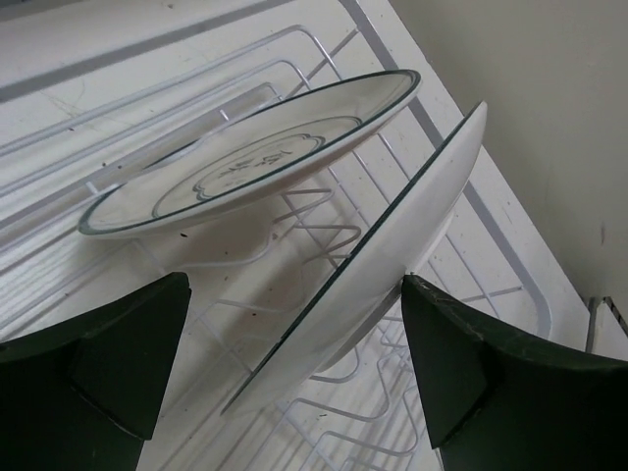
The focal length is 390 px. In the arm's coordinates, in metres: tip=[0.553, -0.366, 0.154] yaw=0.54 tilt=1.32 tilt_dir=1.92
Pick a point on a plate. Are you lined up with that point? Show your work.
Plate: at (399, 237)
Where the gripper would land if lowered straight down: (292, 282)
Error right in the picture ≈ 0.008 m
Error up in the picture ≈ 0.006 m
Picture right, in the arm's axes = (cos(yaw), sin(yaw)) = (cos(0.54), sin(0.54)) = (0.858, 0.514)
Picture up, in the arm's axes = (-sin(yaw), cos(yaw)) = (-0.514, 0.858)
Move = error right · picture right + error up · picture up = 0.008 · (0.858, 0.514) + 0.006 · (-0.514, 0.858) = (0.004, 0.009) m
Target = tip + move = (0.553, -0.366) + (0.004, 0.009) = (0.557, -0.357) m
Length of the move = √(0.004² + 0.009²) = 0.010 m
Lined up (within 0.02 m)? 0.010 < 0.02, so yes
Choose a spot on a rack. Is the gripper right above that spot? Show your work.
Rack: at (330, 427)
Where the gripper would land if lowered straight down: (292, 282)
Error right in the picture ≈ 0.126 m
Error up in the picture ≈ -0.065 m
Picture right, in the arm's axes = (cos(yaw), sin(yaw)) = (cos(0.54), sin(0.54)) = (0.858, 0.514)
Picture up, in the arm's axes = (-sin(yaw), cos(yaw)) = (-0.514, 0.858)
Move = error right · picture right + error up · picture up = 0.126 · (0.858, 0.514) + (-0.065) · (-0.514, 0.858) = (0.142, 0.009) m
Target = tip + move = (0.553, -0.366) + (0.142, 0.009) = (0.695, -0.357) m
Length of the move = √(0.142² + 0.009²) = 0.142 m
Lined up (within 0.02 m)? 0.142 ≥ 0.02, so no
